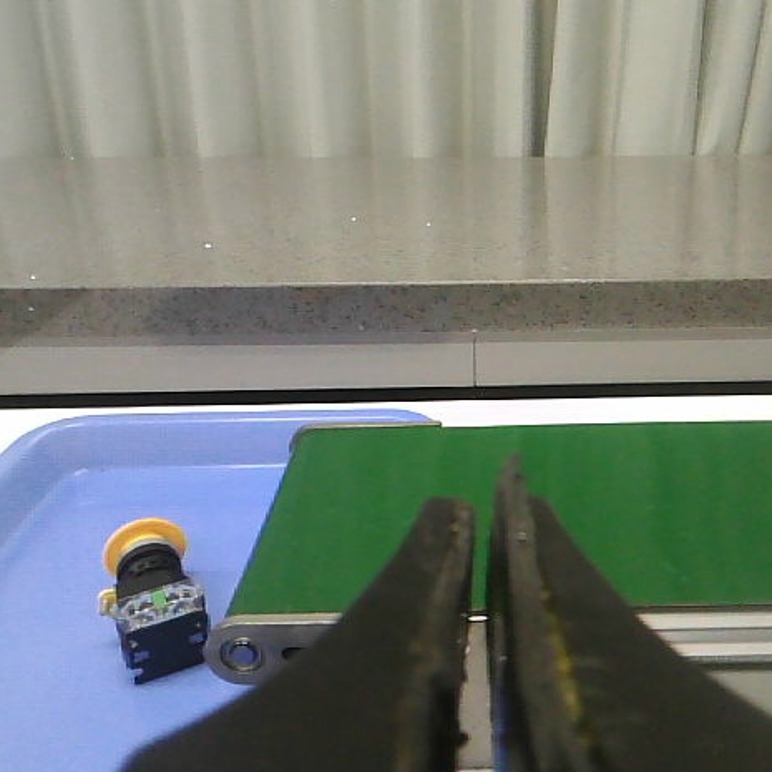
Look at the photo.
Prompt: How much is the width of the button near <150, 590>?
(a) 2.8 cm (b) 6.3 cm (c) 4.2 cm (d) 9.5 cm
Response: (c)

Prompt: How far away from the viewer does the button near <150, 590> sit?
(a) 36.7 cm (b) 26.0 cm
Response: (a)

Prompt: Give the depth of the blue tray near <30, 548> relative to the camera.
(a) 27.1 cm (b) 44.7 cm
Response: (b)

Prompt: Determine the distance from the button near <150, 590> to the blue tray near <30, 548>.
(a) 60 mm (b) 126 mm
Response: (b)

